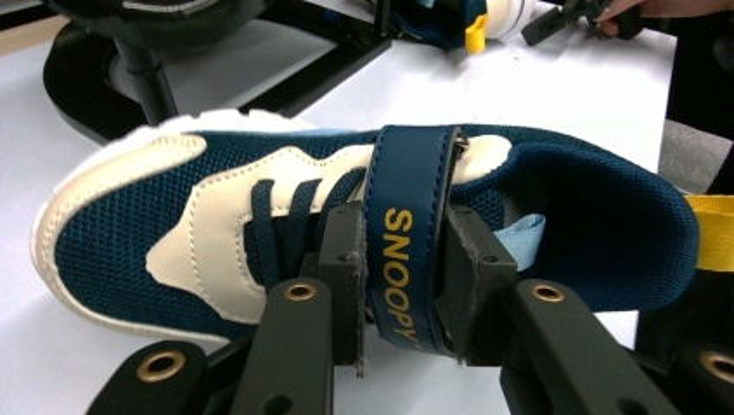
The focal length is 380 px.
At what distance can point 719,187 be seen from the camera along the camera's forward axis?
44.7cm

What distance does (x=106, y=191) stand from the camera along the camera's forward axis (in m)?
0.112

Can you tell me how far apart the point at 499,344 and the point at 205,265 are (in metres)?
0.090

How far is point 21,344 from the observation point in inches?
6.87

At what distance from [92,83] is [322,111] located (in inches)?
6.78

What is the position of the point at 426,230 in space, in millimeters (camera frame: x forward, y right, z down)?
(95, 15, 6)

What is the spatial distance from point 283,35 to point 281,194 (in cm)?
32.5

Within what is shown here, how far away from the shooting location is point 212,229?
0.117 m

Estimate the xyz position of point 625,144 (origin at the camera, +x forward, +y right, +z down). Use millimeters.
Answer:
(309, 214, -53)

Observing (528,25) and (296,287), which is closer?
(296,287)

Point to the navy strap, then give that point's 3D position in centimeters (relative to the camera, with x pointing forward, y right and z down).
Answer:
(407, 234), at (9.6, 1.0, 0.7)

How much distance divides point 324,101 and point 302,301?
0.884ft

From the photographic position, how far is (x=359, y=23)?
0.386m

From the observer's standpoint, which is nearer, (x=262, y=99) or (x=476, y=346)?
(x=476, y=346)

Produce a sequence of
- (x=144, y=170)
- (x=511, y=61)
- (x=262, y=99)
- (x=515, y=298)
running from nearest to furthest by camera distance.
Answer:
(x=515, y=298) → (x=144, y=170) → (x=262, y=99) → (x=511, y=61)

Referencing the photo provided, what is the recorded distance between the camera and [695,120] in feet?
4.131

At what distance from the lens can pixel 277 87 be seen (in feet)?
0.985

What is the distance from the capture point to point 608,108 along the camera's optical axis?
0.344m
